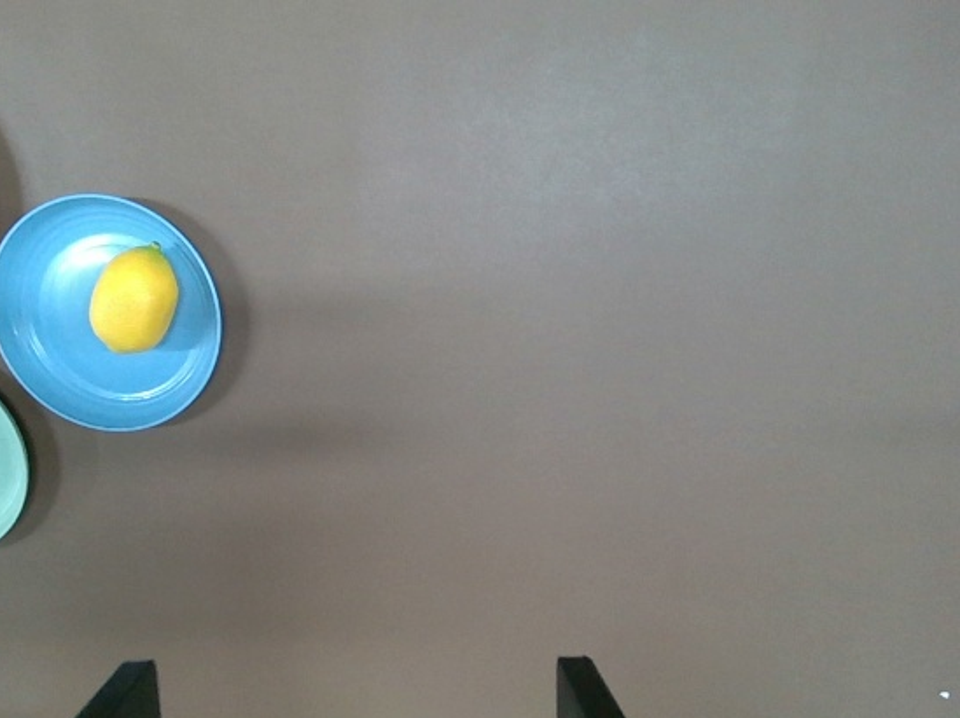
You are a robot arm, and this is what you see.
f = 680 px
**Question:** Camera-to-lemon range? Measure in cm. Leave out the unit.
**Answer:** 51.5

**Question:** Which side would I find the lemon on relative to my fingers, left or right?
**Answer:** left

**Question:** As seen by the hand camera, should the hand move up or down to line up on the lemon?
**Answer:** up

